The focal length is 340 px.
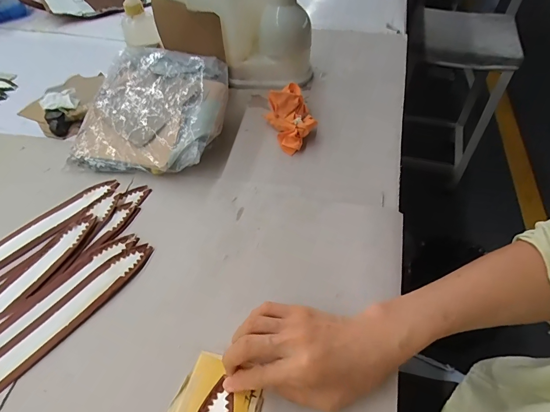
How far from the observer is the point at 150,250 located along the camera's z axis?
405 millimetres

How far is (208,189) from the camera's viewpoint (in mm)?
463

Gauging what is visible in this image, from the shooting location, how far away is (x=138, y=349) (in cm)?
33.6

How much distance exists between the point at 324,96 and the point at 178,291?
0.409 metres

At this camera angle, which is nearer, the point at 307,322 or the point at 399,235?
the point at 307,322

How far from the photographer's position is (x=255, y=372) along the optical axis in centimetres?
28.4

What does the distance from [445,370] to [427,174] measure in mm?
968

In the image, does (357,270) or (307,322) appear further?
(357,270)

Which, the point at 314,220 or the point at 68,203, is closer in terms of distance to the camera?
the point at 314,220

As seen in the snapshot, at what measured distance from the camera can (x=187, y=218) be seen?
43.8 cm

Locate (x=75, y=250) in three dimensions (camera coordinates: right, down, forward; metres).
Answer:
(-0.234, 0.052, 0.402)

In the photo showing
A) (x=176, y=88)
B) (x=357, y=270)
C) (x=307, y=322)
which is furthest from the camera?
(x=176, y=88)

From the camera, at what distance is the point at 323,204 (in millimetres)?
428

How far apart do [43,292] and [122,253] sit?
0.088m

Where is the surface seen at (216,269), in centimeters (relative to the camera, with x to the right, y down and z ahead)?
(-6.6, 7.0, 38.3)

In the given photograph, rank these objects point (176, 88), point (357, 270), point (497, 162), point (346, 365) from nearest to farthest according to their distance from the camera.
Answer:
point (346, 365)
point (357, 270)
point (176, 88)
point (497, 162)

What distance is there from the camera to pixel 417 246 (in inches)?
37.61

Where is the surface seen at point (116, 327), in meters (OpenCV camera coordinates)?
(-0.160, 0.123, 0.347)

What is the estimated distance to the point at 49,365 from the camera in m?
0.330

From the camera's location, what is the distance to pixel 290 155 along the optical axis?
492 millimetres

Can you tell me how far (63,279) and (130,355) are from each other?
0.121 meters

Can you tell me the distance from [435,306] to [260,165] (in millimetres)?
281

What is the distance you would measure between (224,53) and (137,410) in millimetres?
509
